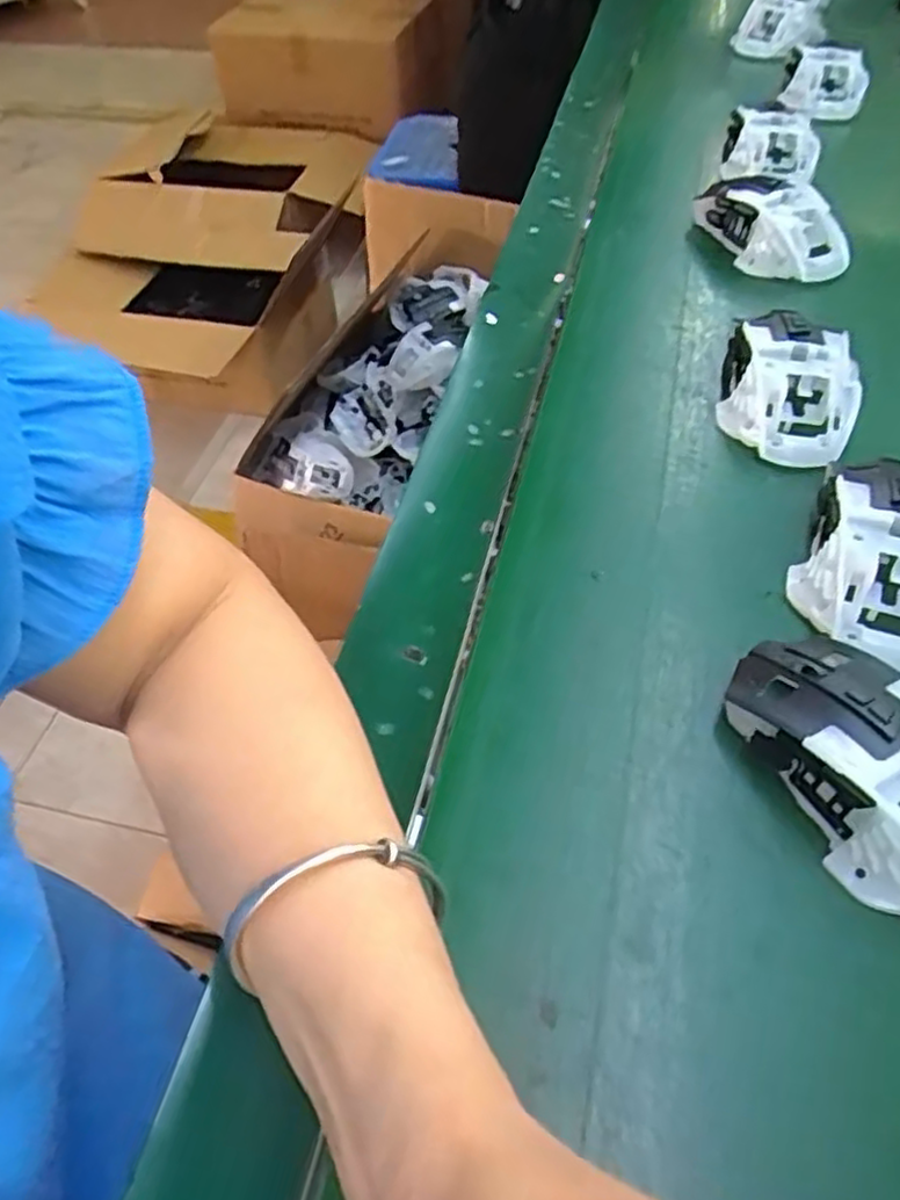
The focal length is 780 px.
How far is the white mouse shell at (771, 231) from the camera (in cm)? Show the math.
Edge pixels: (693, 222), (848, 242)
True span ≈ 10.3 cm
Span in pixels = √((848 - 693)² + (242 - 222)²) = 156 px
Distance = focal length × true span / span in pixels = 780 × 10.3 / 156 = 51.5 cm
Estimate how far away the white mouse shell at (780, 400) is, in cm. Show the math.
Edge pixels: (788, 311), (789, 469)
True span ≈ 8.1 cm
Span in pixels = √((789 - 788)² + (469 - 311)²) = 158 px
Distance = focal length × true span / span in pixels = 780 × 8.1 / 158 = 40.0 cm
